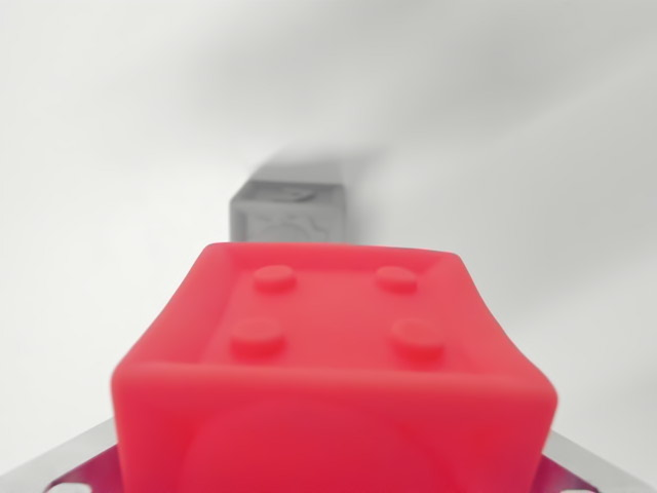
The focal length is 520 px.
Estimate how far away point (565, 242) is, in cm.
29.9
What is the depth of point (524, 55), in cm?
27.0
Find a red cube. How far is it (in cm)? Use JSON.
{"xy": [300, 369], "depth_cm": 6.7}
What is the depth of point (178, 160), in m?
0.287
